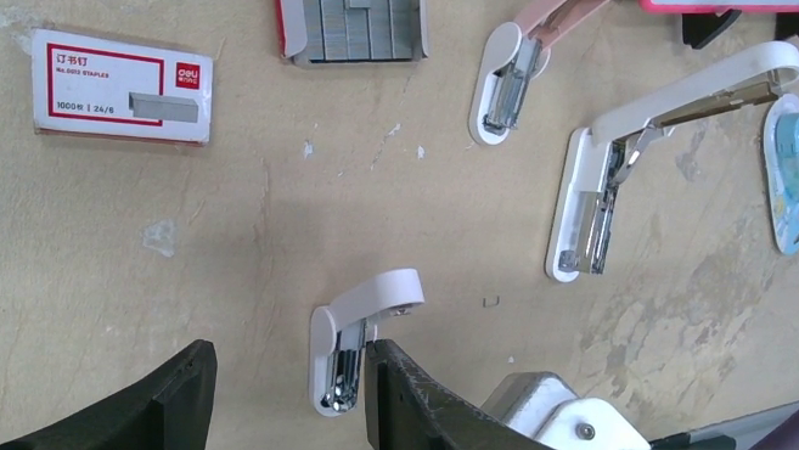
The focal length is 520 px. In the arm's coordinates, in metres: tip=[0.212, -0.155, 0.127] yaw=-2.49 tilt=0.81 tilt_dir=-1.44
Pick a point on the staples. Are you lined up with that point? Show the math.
Staples: at (347, 17)
Where the gripper would land if lowered straight down: (193, 282)
Gap right in the image ≈ 0.076 m
Gap up in the image ≈ 0.128 m
Image right, in the arm's axes = (cos(yaw), sin(yaw)) = (cos(-2.49), sin(-2.49)) = (-0.795, -0.606)
Image up, in the arm's axes = (-sin(yaw), cos(yaw)) = (0.606, -0.795)
Move = gap right · image right + gap up · image up = 0.076 · (-0.795, -0.606) + 0.128 · (0.606, -0.795) = (0.017, -0.148) m
Target = tip + move = (0.212, -0.155) + (0.017, -0.148) = (0.229, -0.303) m
Distance to move = √(0.017² + (-0.148)²) = 0.149 m
Lined up (within 0.02 m)? 0.149 ≥ 0.02, so no
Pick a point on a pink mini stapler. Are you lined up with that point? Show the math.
Pink mini stapler: at (541, 50)
Where the gripper would land if lowered straight down: (193, 282)
Gap right in the image ≈ 0.196 m
Gap up in the image ≈ 0.123 m
Image right, in the arm's axes = (cos(yaw), sin(yaw)) = (cos(-2.49), sin(-2.49)) = (-0.795, -0.606)
Image up, in the arm's axes = (-sin(yaw), cos(yaw)) = (0.606, -0.795)
Move = gap right · image right + gap up · image up = 0.196 · (-0.795, -0.606) + 0.123 · (0.606, -0.795) = (-0.081, -0.217) m
Target = tip + move = (0.212, -0.155) + (-0.081, -0.217) = (0.131, -0.372) m
Distance to move = √((-0.081)² + (-0.217)²) = 0.232 m
Lined up (within 0.02 m)? 0.232 ≥ 0.02, so no
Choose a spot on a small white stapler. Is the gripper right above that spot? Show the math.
Small white stapler: at (353, 343)
Where the gripper would land if lowered straight down: (193, 282)
Gap right in the image ≈ 0.079 m
Gap up in the image ≈ -0.036 m
Image right, in the arm's axes = (cos(yaw), sin(yaw)) = (cos(-2.49), sin(-2.49)) = (-0.795, -0.606)
Image up, in the arm's axes = (-sin(yaw), cos(yaw)) = (0.606, -0.795)
Move = gap right · image right + gap up · image up = 0.079 · (-0.795, -0.606) + (-0.036) · (0.606, -0.795) = (-0.085, -0.019) m
Target = tip + move = (0.212, -0.155) + (-0.085, -0.019) = (0.127, -0.174) m
Distance to move = √((-0.085)² + (-0.019)²) = 0.087 m
Lined up (within 0.02 m)? 0.087 ≥ 0.02, so no
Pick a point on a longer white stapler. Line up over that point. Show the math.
Longer white stapler: at (640, 148)
Where the gripper would land if lowered straight down: (193, 282)
Gap right in the image ≈ 0.269 m
Gap up in the image ≈ 0.070 m
Image right, in the arm's axes = (cos(yaw), sin(yaw)) = (cos(-2.49), sin(-2.49)) = (-0.795, -0.606)
Image up, in the arm's axes = (-sin(yaw), cos(yaw)) = (0.606, -0.795)
Move = gap right · image right + gap up · image up = 0.269 · (-0.795, -0.606) + 0.070 · (0.606, -0.795) = (-0.171, -0.219) m
Target = tip + move = (0.212, -0.155) + (-0.171, -0.219) = (0.041, -0.374) m
Distance to move = √((-0.171)² + (-0.219)²) = 0.278 m
Lined up already (within 0.02 m)? 0.278 ≥ 0.02, so no
